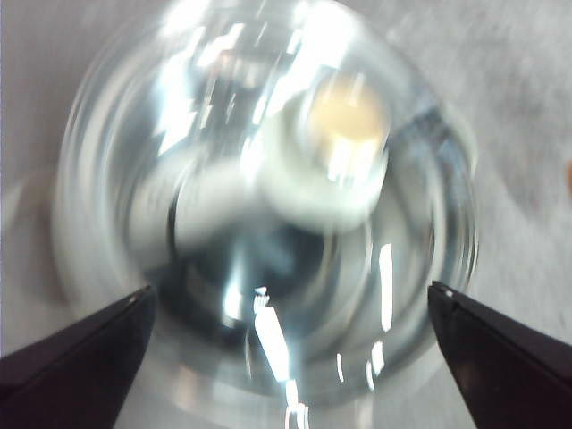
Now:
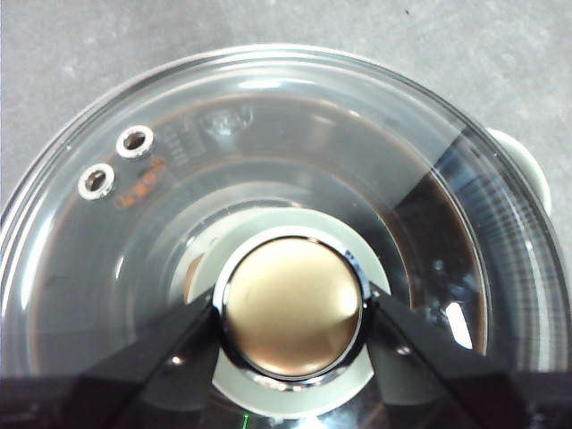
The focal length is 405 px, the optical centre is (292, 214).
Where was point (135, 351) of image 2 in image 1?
on the gripper
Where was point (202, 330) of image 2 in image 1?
on the gripper
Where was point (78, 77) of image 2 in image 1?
[95, 20]
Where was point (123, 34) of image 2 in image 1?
out of view
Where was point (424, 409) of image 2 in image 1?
on the gripper
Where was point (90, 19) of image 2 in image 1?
out of view
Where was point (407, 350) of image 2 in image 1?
on the gripper
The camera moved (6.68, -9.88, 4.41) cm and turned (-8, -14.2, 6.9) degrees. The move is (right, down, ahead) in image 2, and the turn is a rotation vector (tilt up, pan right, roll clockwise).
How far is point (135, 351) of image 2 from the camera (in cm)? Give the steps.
Same point in image 1: it moves with the camera, so can't triangulate
Depth ≈ 8.8 cm
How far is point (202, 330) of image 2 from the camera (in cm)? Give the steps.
Same point in image 1: it moves with the camera, so can't triangulate
Depth ≈ 10.5 cm
